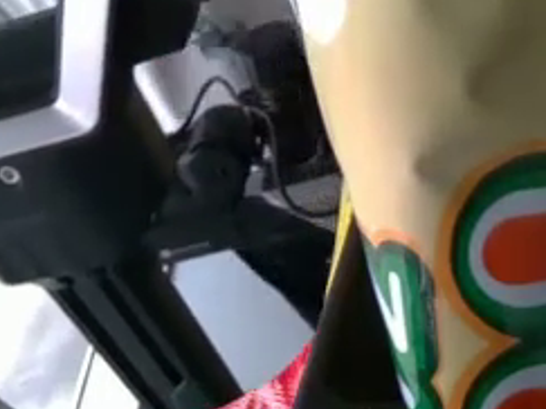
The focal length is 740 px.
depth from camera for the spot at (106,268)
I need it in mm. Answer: approx. 315 mm
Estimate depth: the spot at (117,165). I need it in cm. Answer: approx. 28.3 cm
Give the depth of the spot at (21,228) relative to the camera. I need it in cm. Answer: approx. 29.6 cm
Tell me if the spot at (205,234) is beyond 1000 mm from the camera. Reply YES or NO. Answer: NO
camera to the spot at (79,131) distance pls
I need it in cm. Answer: approx. 25.3 cm
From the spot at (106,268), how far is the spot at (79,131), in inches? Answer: approx. 3.1 in
